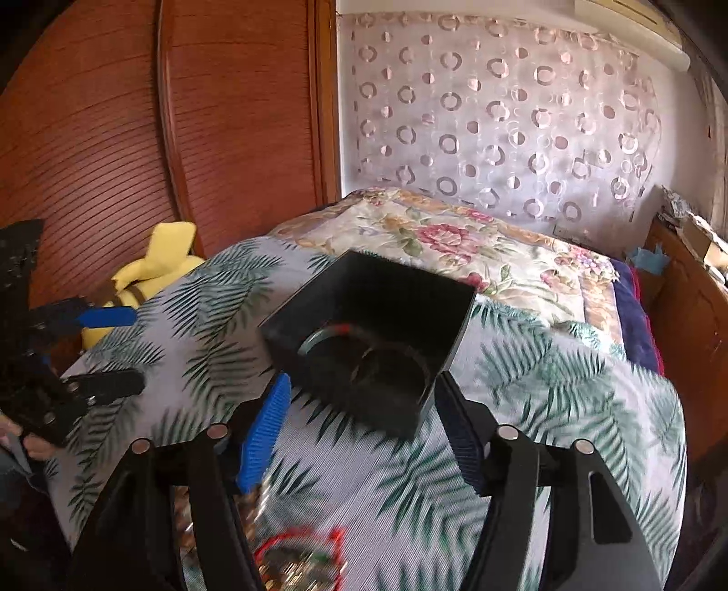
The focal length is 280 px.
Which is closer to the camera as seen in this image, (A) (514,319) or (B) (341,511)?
(B) (341,511)

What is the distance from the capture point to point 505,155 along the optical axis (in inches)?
58.27

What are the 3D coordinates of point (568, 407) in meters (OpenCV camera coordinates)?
(0.176, 0.086, 0.181)

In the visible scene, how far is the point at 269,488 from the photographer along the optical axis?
0.151 m

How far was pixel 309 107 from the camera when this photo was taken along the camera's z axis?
997 mm

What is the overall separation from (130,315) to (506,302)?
810 millimetres

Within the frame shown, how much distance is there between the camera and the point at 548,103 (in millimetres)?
1094

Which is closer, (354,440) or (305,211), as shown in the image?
(354,440)

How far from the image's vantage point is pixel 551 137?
4.036 ft

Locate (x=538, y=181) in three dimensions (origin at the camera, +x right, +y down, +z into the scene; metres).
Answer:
(1.164, -0.832, 1.452)

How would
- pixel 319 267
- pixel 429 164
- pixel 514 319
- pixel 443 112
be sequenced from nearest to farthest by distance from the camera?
pixel 514 319 → pixel 319 267 → pixel 443 112 → pixel 429 164

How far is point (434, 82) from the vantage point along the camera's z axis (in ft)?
4.586

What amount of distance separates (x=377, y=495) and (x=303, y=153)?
127.3 cm

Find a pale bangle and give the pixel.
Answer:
[314, 342]

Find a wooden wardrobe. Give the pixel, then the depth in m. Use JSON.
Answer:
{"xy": [159, 137], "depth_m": 0.558}

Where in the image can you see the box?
(373,337)

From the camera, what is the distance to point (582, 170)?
1224 mm

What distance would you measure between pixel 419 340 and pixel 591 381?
182 millimetres

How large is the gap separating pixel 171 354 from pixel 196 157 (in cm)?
76.4

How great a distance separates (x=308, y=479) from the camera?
0.158 meters
